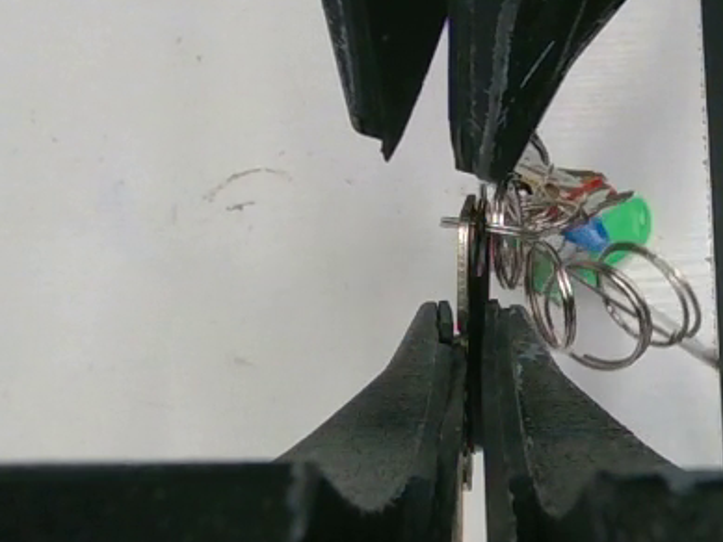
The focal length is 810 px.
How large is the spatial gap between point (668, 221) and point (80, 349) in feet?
0.982

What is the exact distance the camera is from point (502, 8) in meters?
0.123

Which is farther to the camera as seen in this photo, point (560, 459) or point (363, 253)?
point (363, 253)

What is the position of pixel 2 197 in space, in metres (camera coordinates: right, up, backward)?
(-0.190, 0.040, -0.466)

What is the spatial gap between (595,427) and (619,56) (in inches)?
12.42

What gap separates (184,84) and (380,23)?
30.7cm

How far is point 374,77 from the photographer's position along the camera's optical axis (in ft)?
0.514

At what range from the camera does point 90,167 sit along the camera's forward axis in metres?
0.451

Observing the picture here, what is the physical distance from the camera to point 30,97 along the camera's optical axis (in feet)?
1.536

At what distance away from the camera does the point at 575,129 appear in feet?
1.202

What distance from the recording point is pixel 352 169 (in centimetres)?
40.2

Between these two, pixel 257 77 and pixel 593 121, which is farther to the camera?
pixel 257 77

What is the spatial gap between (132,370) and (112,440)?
3.6 cm

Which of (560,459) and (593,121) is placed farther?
(593,121)

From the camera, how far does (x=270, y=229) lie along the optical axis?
1.354ft

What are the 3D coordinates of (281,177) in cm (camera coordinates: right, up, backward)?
(-3.8, 4.7, -41.4)

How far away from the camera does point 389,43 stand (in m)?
0.155
